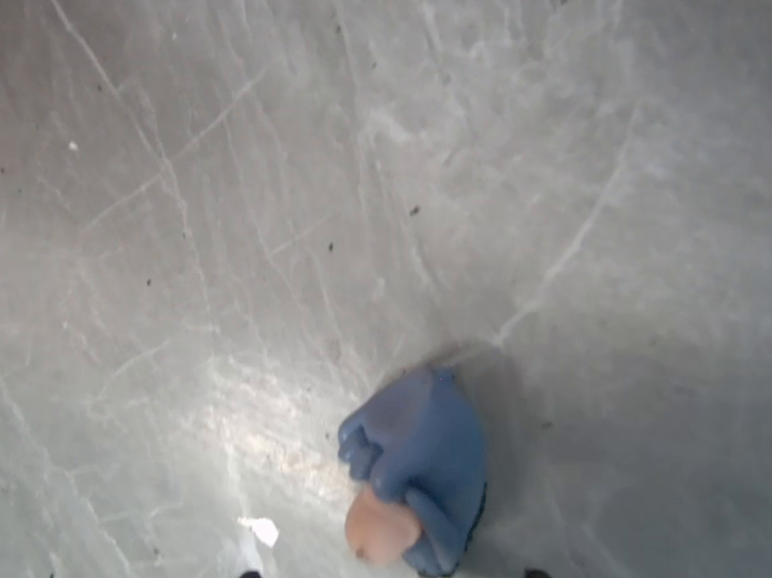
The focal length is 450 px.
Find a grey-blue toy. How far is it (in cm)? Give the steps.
Pixel: (410, 438)
Edges: (384, 501), (484, 439)
Apparent size = √((484 - 384)² + (501 - 439)²) = 118 px
Physical size ≈ 2.7 cm
Distance = focal length · physical size / apparent size = 450 · 2.7 / 118 = 10.3 cm
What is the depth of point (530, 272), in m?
0.12
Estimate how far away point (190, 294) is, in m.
0.14
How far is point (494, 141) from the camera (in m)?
0.12
